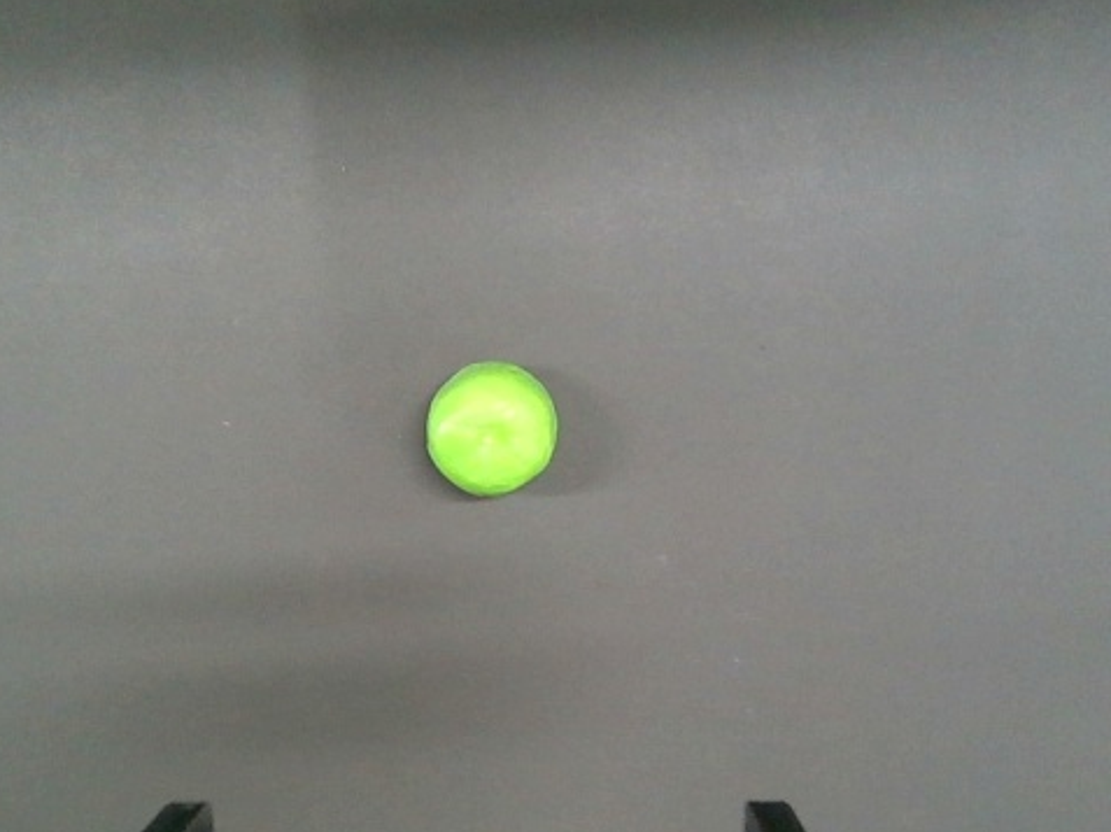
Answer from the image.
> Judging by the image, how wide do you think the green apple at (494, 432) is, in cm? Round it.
It's about 8 cm across.
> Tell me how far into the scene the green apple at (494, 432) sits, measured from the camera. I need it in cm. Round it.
Its depth is about 51 cm.
